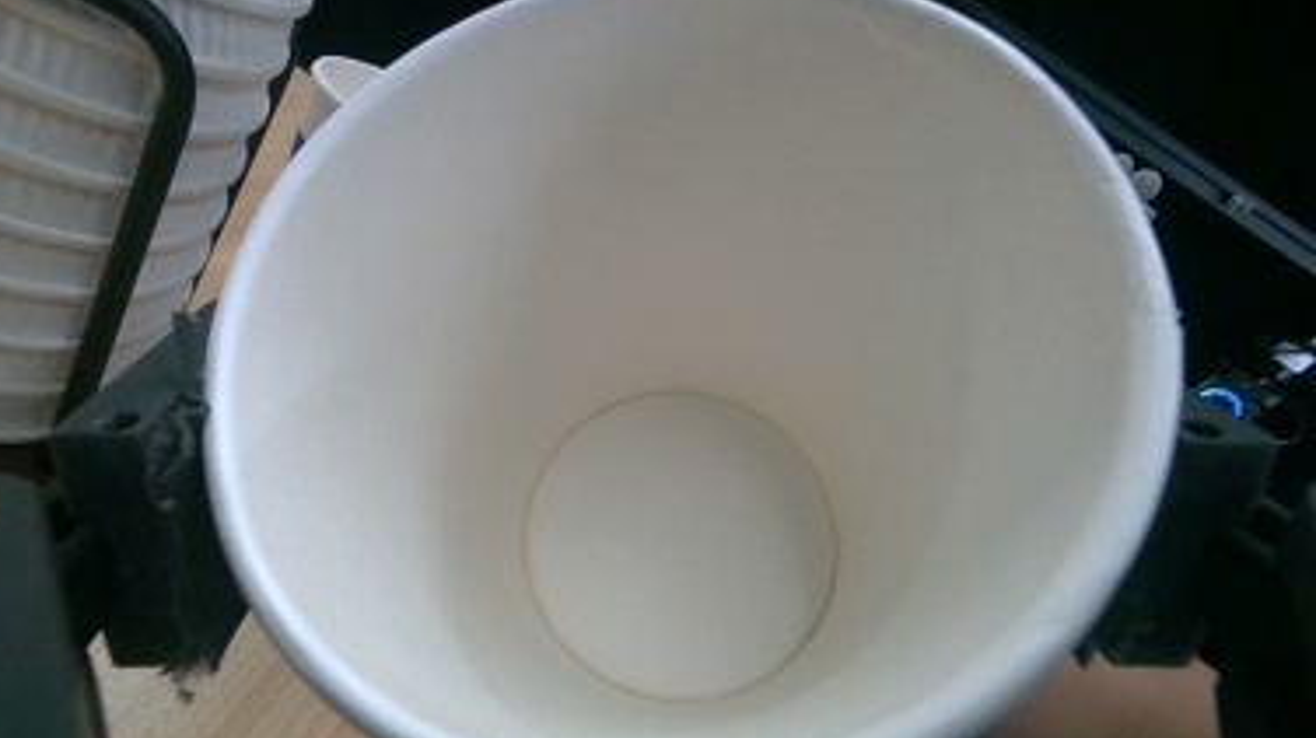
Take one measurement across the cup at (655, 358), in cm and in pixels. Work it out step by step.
Real span ≈ 8.1 cm
Edges: (211, 358), (1181, 358)
Span in the image = 1181 - 211 = 970 px
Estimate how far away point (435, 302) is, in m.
0.095
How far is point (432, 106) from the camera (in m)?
0.083
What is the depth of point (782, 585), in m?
0.107
